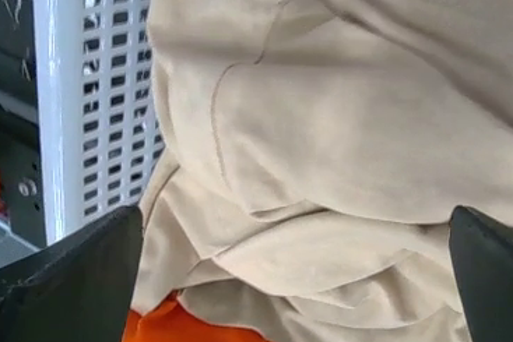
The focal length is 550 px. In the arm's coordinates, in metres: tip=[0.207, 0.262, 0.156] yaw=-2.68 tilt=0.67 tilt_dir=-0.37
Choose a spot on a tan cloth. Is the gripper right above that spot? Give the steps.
Tan cloth: pixel (358, 80)
Going straight down, the gripper lands at: (365, 149)
Gap right in the picture: about -0.005 m
Gap up in the picture: about 0.024 m
Picture right, in the arm's axes = (cos(yaw), sin(yaw)) = (cos(-2.68), sin(-2.68)) = (-0.895, -0.445)
Picture up, in the arm's axes = (-sin(yaw), cos(yaw)) = (0.445, -0.895)
Move = gap right * picture right + gap up * picture up = -0.005 * (-0.895, -0.445) + 0.024 * (0.445, -0.895) = (0.015, -0.019) m
New position = tip + move = (0.207, 0.262) + (0.015, -0.019) = (0.222, 0.243) m
Length of the move = sqrt(0.015^2 + (-0.019)^2) = 0.024 m
Lined up (within 0.02 m)? 0.024 >= 0.02, so no
